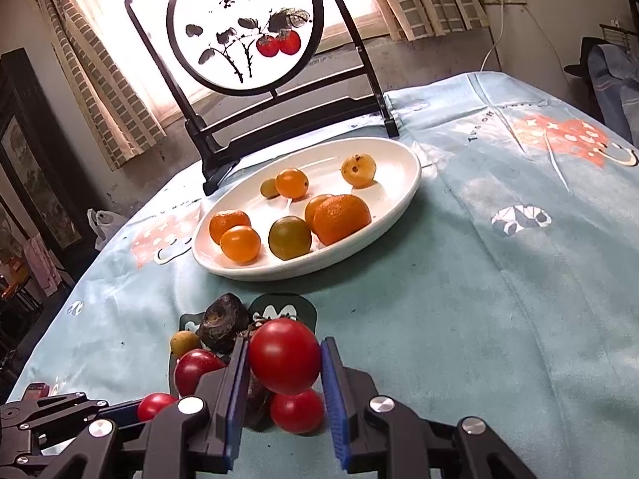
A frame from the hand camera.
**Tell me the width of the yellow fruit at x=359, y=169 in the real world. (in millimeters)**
Roughly 37 mm.

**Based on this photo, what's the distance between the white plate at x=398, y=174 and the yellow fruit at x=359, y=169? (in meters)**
About 0.042 m.

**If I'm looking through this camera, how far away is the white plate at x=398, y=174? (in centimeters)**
It's about 30.3 cm away.

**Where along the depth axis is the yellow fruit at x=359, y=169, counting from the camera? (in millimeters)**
308 mm.

